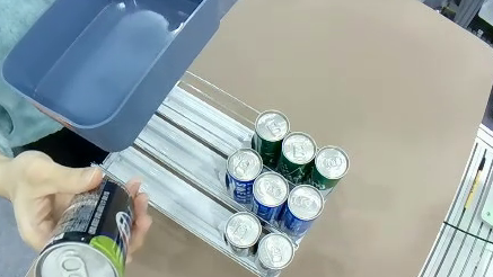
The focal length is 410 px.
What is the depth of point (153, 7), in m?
0.579
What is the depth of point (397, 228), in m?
0.688
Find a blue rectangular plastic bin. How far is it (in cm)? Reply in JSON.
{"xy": [98, 63], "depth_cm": 55.6}
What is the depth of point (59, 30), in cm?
52.5
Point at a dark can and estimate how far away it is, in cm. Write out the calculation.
Pixel: (271, 123)
Edges: (254, 132), (281, 142)
Size in pixels = √((281 − 254)² + (142 − 132)²) = 29 px
Real size ≈ 4.3 cm
Depth = focal length × real size ÷ size in pixels = 410 × 4.3 ÷ 29 = 60.8 cm
